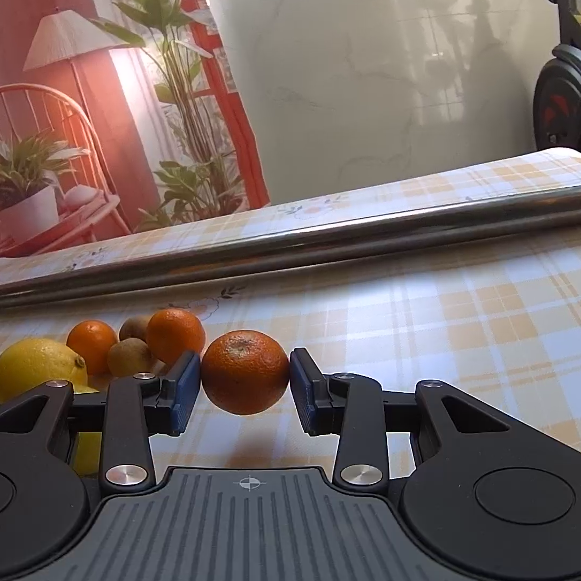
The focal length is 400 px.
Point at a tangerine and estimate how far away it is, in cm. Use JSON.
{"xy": [245, 367], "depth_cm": 13.3}
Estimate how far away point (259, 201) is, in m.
1.256
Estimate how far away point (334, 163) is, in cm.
132.4
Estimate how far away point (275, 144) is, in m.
1.323
